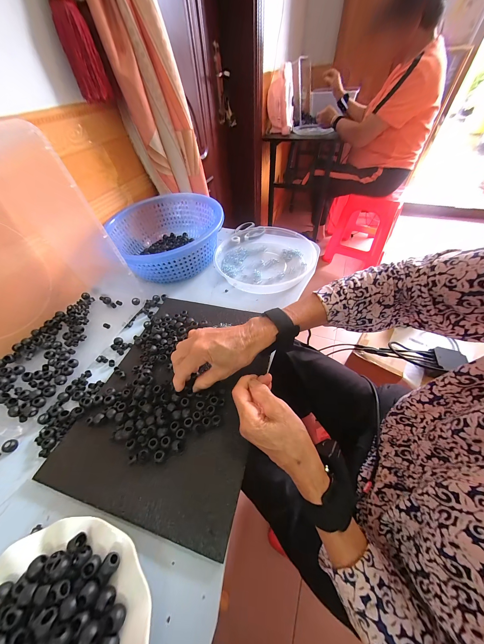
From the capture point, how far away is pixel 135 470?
10.68 inches

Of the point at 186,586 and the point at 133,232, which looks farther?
the point at 133,232

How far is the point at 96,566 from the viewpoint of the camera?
0.664 ft

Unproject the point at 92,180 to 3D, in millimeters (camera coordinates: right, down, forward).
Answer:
(-329, -312, 478)

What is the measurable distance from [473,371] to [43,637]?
0.44 metres

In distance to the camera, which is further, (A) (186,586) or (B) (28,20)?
(B) (28,20)

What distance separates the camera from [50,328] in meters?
0.41

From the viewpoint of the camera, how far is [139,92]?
1.453 ft

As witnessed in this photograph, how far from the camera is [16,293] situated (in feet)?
1.31

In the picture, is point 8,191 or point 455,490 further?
point 8,191

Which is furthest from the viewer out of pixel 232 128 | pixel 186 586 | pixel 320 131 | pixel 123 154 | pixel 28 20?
pixel 320 131

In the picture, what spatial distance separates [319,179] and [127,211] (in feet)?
4.43

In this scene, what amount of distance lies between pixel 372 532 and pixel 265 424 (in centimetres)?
21.2

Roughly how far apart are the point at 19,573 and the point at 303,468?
0.29 meters

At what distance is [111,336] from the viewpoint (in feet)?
1.36

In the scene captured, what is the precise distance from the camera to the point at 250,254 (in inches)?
22.34

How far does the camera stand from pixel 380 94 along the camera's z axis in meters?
1.11

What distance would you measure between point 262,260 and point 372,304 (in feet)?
1.00

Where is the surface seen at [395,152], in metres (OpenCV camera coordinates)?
(0.825, -0.912, 1.164)

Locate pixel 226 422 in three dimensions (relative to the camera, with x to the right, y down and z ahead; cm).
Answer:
(-2.1, 14.0, 30.2)

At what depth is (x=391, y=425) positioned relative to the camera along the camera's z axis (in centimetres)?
32.2

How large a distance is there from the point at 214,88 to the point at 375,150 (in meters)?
0.90

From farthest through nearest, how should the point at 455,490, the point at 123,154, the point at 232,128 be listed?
the point at 232,128, the point at 123,154, the point at 455,490
